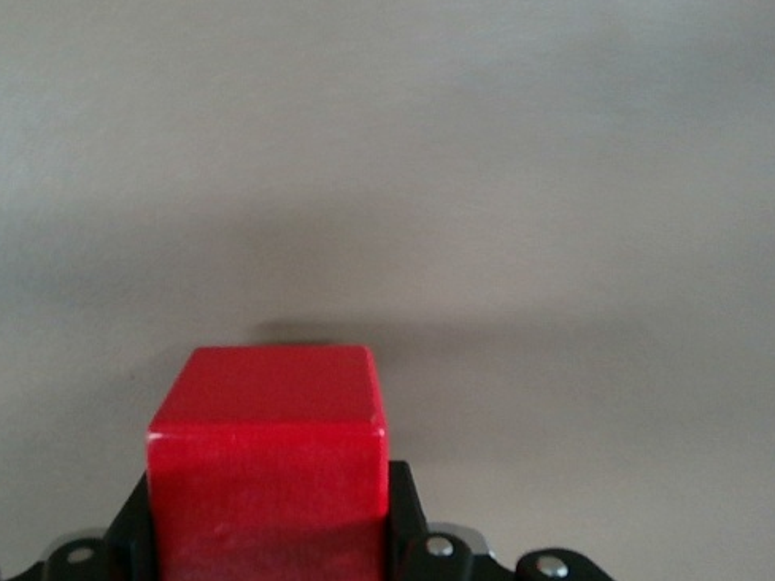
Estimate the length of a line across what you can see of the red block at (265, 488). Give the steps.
Real size ≈ 4.9 cm
Opposite edges: (150, 488), (386, 488)
Size in pixels = 386 - 150 = 236 px
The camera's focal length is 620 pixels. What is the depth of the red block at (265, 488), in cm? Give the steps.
Depth = focal length · real size / size in pixels = 620 · 4.9 / 236 = 12.9 cm
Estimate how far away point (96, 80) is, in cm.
17.1
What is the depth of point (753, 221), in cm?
17.4
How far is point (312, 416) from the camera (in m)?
0.127
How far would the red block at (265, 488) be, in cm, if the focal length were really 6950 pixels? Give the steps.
Depth = focal length · real size / size in pixels = 6950 · 4.9 / 236 = 144.3 cm
